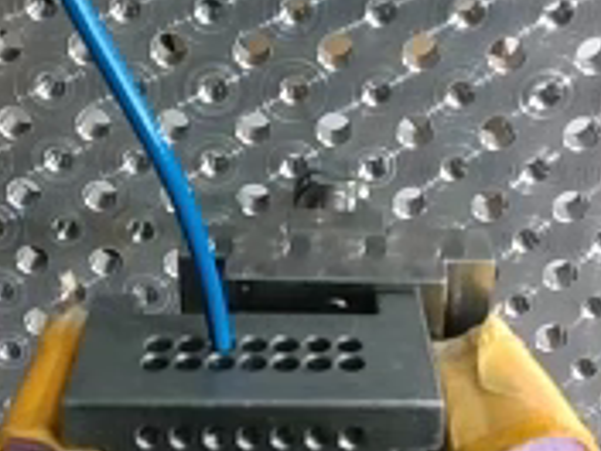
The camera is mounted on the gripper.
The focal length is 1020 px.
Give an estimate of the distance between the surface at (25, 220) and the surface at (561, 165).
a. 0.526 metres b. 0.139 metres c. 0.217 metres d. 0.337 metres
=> b.
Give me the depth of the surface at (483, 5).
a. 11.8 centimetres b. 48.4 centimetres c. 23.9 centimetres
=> c.
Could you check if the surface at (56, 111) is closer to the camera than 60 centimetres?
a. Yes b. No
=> a.
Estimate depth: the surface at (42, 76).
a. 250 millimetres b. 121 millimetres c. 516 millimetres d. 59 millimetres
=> a.
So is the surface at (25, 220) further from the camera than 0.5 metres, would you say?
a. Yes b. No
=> b.
